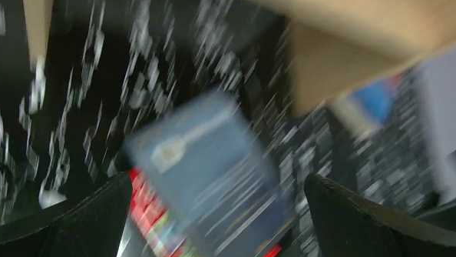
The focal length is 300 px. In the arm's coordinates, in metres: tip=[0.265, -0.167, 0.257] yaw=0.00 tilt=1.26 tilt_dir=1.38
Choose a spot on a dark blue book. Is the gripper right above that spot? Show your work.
Dark blue book: at (200, 156)
Going straight down, the gripper lands at: (114, 218)
Gap right in the image ≈ 0.084 m
Gap up in the image ≈ 0.078 m
Image right, in the arm's axes = (cos(yaw), sin(yaw)) = (cos(0.00), sin(0.00)) = (1.000, 0.000)
Image up, in the arm's axes = (-sin(yaw), cos(yaw)) = (0.000, 1.000)
Move = gap right * image right + gap up * image up = 0.084 * (1.000, 0.000) + 0.078 * (0.000, 1.000) = (0.084, 0.078) m
Target = tip + move = (0.265, -0.167) + (0.084, 0.078) = (0.349, -0.089) m
Distance to move = sqrt(0.084^2 + 0.078^2) = 0.115 m
Lined up (within 0.02 m)? 0.115 >= 0.02, so no
